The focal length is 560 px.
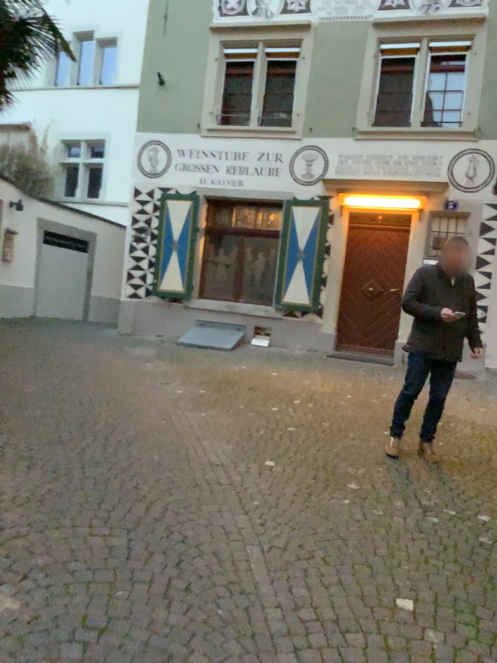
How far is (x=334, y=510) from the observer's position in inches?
128

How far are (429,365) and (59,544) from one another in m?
2.92

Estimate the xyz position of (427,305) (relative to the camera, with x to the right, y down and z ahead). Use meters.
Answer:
(1.37, -0.14, 4.25)

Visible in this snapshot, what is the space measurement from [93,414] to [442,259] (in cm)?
304

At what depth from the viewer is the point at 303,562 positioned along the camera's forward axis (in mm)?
2645

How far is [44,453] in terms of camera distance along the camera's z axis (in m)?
3.53

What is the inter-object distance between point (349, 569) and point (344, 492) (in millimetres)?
946

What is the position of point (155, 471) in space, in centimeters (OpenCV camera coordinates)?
(-59, 94, 356)

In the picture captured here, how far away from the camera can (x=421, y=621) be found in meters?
2.25

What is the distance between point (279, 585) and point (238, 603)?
0.25 metres

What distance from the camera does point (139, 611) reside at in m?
2.09

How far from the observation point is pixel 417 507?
340 centimetres

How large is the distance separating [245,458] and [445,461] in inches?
63.5

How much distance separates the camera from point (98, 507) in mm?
2902

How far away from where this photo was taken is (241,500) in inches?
130

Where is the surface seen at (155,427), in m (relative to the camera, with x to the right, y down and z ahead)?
(-0.75, 0.84, 4.50)

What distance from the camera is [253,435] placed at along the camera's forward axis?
4.59 m
